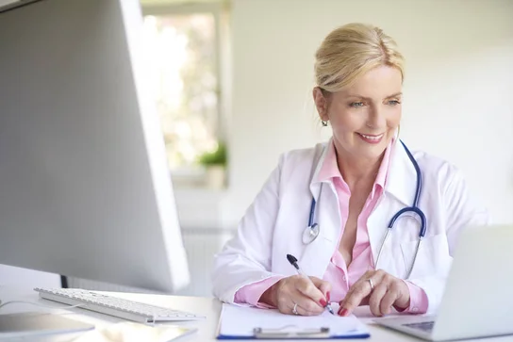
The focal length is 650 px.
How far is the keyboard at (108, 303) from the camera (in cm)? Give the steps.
Opposite edges: (35, 288), (185, 320)
Real span ≈ 30.4 cm
Apparent span = sqrt((185 - 35)^2 + (320 - 288)^2) = 153 px
Depth = focal length * real span / apparent span = 650 * 30.4 / 153 = 129.2 cm
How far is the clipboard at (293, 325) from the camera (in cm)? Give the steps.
Opposite edges: (217, 325), (365, 325)
Real span ≈ 26.2 cm
Apparent span = 365 - 217 = 148 px
Depth = focal length * real span / apparent span = 650 * 26.2 / 148 = 115.1 cm
